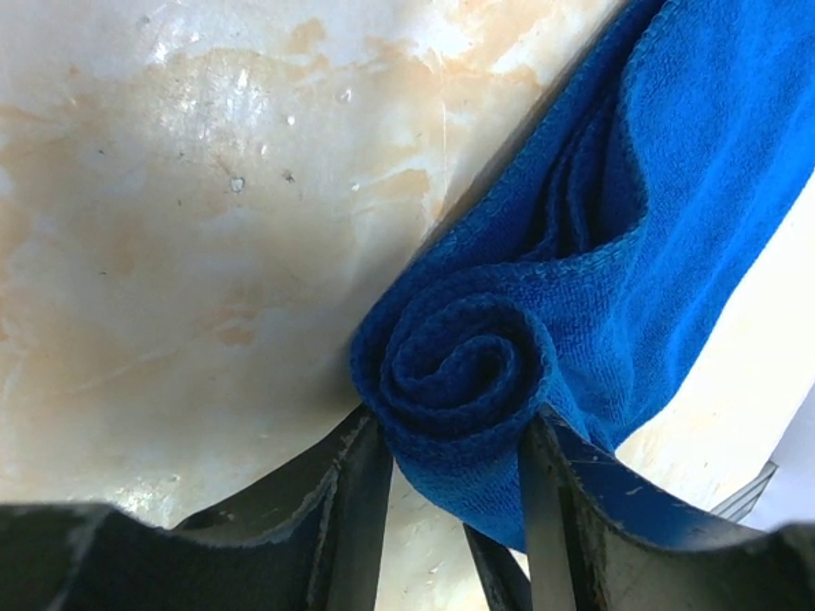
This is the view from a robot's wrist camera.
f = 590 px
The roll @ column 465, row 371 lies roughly 2 cm from the fingertips.
